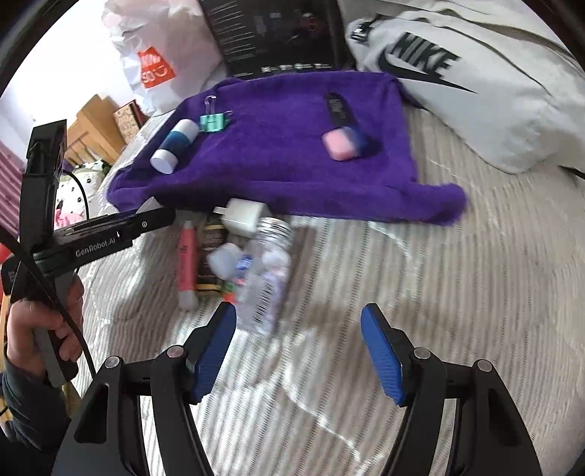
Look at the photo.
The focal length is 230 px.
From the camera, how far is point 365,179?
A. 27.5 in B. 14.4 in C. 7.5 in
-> C.
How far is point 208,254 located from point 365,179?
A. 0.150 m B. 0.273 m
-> A.
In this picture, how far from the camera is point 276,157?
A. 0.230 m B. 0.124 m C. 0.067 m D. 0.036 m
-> A.
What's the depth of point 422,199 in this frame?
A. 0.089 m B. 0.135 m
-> B.
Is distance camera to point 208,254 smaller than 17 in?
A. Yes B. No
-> A.
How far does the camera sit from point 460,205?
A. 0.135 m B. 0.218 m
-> A.
